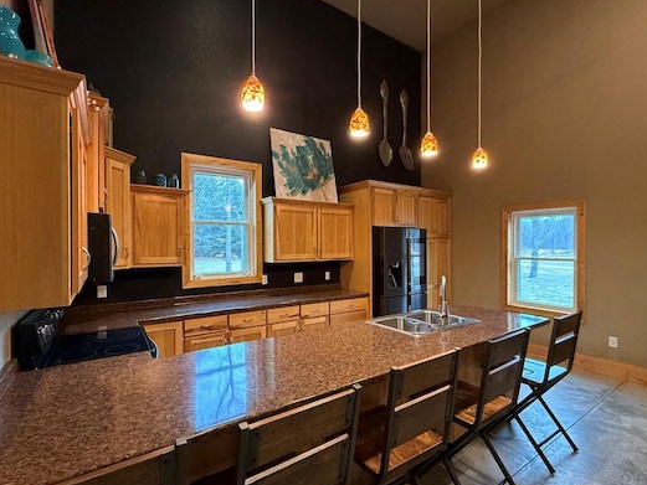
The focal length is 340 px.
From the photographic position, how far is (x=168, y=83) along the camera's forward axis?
358cm

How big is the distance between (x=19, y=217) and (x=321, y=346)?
1486mm

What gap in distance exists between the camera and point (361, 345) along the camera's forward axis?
6.56 ft

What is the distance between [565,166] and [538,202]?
1.67 ft

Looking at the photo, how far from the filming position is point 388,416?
1.32 metres

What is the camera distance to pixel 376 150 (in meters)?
5.36

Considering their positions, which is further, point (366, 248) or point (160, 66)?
point (366, 248)

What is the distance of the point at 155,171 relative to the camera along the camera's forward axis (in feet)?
11.4

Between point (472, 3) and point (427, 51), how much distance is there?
0.91 metres

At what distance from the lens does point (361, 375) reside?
1.56 m

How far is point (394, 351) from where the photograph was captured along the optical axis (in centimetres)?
188

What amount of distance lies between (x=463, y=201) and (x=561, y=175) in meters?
1.29

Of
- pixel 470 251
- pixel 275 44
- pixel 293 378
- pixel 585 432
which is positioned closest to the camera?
pixel 293 378

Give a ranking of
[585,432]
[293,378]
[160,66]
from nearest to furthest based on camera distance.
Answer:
[293,378]
[585,432]
[160,66]

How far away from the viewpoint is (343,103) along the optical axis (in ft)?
16.4

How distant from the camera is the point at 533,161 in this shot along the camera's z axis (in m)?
4.58

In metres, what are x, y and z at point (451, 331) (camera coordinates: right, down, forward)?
(0.85, 0.59, 2.30)

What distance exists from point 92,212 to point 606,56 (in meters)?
5.35

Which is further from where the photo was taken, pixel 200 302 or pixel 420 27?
pixel 420 27

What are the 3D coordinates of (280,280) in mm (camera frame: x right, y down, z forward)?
(-548, 482, 4292)

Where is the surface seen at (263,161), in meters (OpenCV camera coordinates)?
(-0.73, -0.98, 4.20)

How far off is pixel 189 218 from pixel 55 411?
253 cm

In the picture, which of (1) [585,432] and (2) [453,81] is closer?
(1) [585,432]
